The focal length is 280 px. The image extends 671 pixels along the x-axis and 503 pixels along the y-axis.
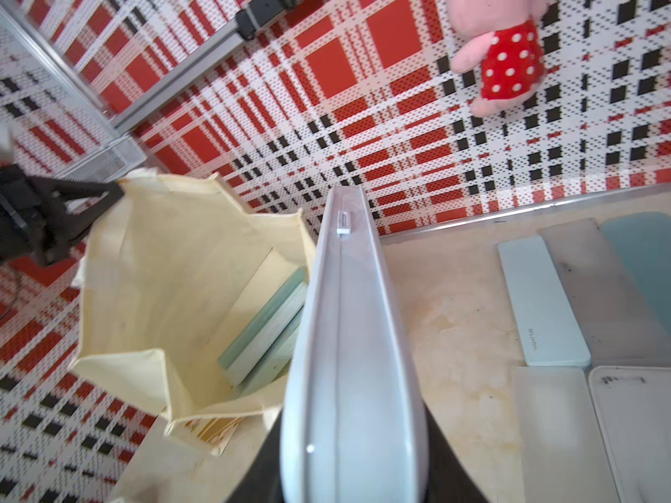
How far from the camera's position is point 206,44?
480mm

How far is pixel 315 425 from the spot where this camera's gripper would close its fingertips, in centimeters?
4.6

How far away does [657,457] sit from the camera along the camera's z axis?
224 mm

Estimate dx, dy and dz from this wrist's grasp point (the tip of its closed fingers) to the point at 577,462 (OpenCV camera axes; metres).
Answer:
(0.220, 0.136, 0.158)

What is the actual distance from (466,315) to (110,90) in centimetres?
83.4

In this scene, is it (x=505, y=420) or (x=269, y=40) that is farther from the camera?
(x=269, y=40)

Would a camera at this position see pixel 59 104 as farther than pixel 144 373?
Yes

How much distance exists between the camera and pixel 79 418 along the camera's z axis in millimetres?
581

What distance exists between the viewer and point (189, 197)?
0.386 meters

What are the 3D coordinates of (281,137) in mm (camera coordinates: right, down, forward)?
(-113, -226, 604)

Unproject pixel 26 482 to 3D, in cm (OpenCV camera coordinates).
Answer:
(-52.7, 36.9, 52.1)

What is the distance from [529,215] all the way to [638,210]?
14.5 cm

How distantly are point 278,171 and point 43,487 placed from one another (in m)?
0.694

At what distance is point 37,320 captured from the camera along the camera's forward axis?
0.552 meters

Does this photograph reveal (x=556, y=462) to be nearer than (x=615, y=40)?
Yes

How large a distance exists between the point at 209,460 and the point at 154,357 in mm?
335

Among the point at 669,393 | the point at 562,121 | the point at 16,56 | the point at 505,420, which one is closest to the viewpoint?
the point at 669,393

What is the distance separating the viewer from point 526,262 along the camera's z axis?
0.407 metres

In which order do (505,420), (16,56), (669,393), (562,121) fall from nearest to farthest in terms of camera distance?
(669,393), (505,420), (562,121), (16,56)

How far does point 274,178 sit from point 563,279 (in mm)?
590

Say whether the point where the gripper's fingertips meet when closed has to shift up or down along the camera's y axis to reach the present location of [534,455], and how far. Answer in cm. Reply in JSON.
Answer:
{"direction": "down", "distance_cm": 14.6}

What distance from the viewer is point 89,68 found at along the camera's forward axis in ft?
2.010

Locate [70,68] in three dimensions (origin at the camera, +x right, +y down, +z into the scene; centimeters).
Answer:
(-54.7, -35.5, 61.1)

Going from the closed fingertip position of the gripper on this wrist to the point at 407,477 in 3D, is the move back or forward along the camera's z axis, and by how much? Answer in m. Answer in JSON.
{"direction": "back", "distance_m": 0.044}

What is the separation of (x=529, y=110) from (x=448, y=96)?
0.130 metres

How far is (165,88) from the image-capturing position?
0.564m

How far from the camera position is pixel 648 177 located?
430mm
